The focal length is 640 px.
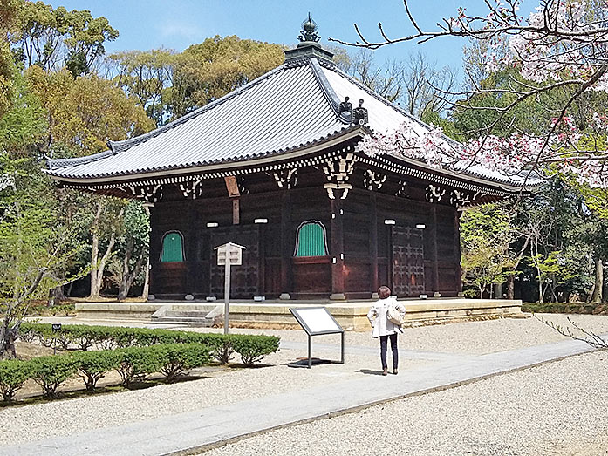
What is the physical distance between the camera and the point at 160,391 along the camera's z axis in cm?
854

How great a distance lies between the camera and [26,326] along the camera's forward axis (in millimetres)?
13031

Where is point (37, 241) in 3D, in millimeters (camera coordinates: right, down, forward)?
(-5144, 253, 12406)

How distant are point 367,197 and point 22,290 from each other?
37.5 ft

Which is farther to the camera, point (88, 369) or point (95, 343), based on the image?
point (95, 343)

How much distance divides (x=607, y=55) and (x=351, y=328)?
1260 cm

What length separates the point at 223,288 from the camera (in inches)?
816

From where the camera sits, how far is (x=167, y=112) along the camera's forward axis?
50031mm

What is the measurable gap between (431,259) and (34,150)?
23.8 metres

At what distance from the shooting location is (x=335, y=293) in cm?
1820

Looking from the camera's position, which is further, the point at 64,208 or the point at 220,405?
the point at 64,208

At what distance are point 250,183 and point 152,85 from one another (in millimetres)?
32345

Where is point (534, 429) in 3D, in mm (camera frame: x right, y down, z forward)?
(2270, 1986, 6324)

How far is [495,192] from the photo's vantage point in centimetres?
2308

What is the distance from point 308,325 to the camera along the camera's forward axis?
1043cm

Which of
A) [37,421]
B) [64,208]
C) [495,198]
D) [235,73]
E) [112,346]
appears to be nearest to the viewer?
[37,421]

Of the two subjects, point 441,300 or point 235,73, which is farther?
point 235,73

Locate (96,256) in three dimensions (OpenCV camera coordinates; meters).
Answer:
(-11.71, 1.62, 36.19)

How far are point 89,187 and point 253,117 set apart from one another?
609 cm

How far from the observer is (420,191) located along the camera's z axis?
21719 millimetres

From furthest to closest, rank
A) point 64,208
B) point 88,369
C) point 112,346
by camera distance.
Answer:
point 64,208, point 112,346, point 88,369

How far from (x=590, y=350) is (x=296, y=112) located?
11.9 m

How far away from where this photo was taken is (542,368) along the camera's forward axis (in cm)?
1064
